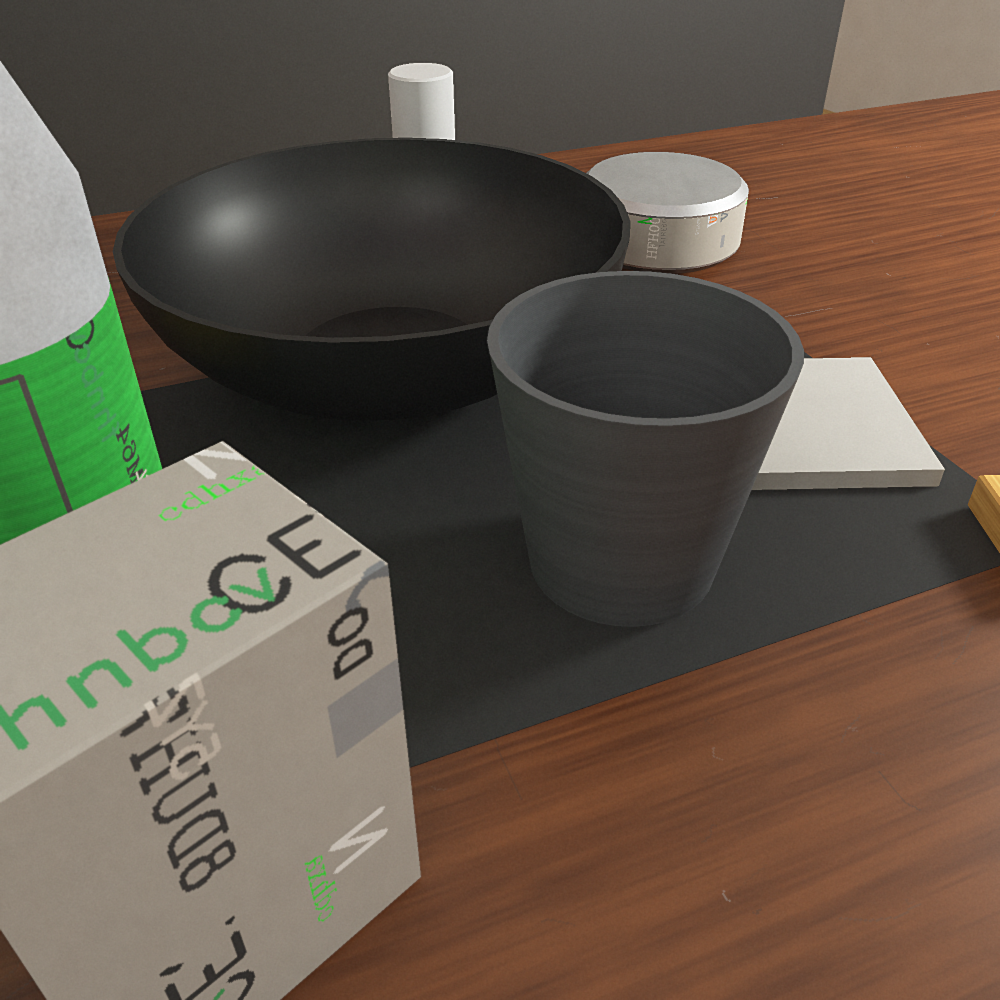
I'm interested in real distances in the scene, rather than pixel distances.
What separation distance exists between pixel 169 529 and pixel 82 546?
0.047 feet

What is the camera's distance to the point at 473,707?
261 mm

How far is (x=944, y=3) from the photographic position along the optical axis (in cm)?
282.1

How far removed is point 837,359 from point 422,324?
178 millimetres

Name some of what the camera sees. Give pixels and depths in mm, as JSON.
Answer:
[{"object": "can", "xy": [676, 209], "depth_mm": 453}, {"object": "bowl", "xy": [360, 267], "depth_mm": 452}]

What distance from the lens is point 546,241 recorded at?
0.43 metres

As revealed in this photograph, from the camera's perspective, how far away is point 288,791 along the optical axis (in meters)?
0.17

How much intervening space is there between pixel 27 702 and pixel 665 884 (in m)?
0.15

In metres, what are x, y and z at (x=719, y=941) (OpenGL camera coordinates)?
(0.048, -0.097, -0.210)

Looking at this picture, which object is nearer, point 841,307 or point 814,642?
point 814,642

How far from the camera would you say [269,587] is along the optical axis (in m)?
0.15

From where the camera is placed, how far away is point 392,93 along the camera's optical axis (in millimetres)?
446

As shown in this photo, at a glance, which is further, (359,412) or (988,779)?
(359,412)

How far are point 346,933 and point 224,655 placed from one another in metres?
0.10

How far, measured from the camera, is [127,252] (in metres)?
0.36

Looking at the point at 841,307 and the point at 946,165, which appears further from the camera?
the point at 946,165

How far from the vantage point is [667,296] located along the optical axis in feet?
0.95

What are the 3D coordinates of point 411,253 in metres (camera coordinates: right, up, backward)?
(-0.042, 0.118, -0.455)
